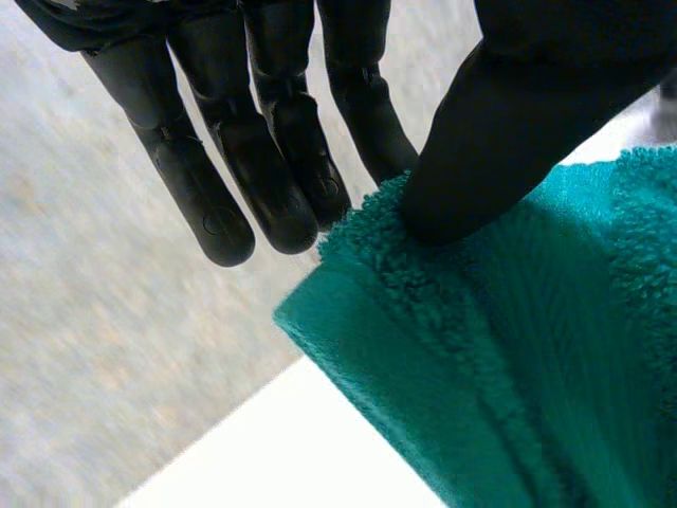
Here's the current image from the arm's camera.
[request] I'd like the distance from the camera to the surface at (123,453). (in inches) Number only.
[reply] 22.0
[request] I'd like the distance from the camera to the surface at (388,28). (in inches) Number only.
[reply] 27.0
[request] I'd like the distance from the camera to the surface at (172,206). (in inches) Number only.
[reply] 22.7
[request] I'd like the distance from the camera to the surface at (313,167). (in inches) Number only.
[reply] 5.4
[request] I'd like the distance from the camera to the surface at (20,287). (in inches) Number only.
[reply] 20.3
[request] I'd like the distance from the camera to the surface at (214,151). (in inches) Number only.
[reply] 23.5
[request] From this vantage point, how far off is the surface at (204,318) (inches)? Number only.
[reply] 23.3
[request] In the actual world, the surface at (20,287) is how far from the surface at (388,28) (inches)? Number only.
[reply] 26.0
